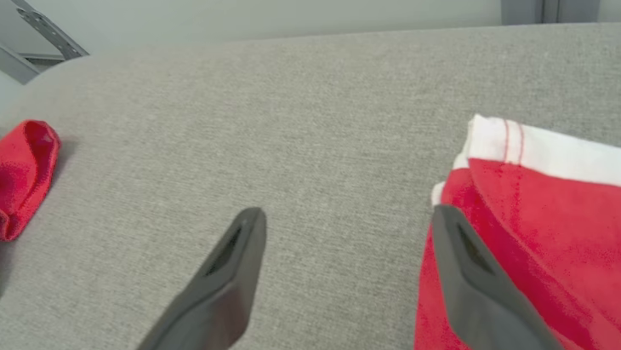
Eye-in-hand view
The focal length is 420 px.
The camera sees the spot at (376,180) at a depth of 21.3 cm.
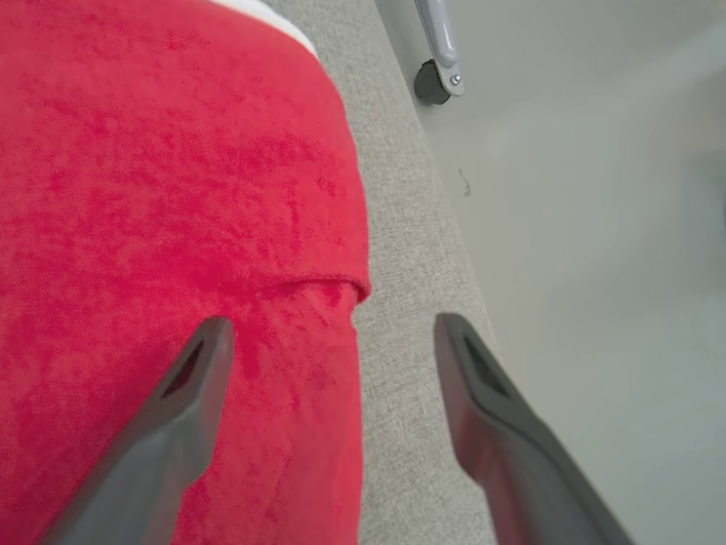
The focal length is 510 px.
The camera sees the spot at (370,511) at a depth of 16.1 cm.
